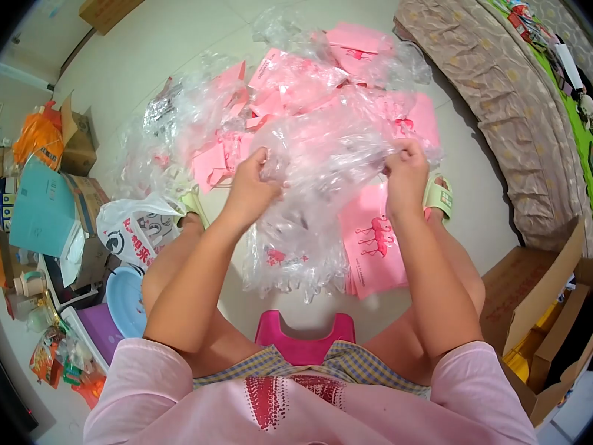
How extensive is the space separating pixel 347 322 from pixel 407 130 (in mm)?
704

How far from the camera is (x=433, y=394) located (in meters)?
0.176

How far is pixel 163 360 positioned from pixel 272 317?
52.6cm

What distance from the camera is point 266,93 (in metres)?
0.626

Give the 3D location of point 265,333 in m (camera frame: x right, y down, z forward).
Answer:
(-0.099, 0.338, 0.636)

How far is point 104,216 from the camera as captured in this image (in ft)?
2.010

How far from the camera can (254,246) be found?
25.27 inches

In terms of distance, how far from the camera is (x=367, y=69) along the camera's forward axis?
0.622m

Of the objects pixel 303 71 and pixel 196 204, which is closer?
pixel 303 71

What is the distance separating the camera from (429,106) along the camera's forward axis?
0.695m

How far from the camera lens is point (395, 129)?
2.265 ft

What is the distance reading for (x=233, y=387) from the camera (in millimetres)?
197

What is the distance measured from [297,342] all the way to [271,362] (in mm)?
167

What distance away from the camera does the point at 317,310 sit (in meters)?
0.747

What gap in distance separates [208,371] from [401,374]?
0.328 metres

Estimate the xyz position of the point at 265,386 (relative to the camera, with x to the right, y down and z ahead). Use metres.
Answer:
(-0.037, 0.183, 0.204)

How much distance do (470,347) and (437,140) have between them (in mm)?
775

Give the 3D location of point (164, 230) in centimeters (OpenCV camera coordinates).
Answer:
(-50.3, 2.9, 76.5)

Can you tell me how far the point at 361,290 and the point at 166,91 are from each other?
1.081 meters
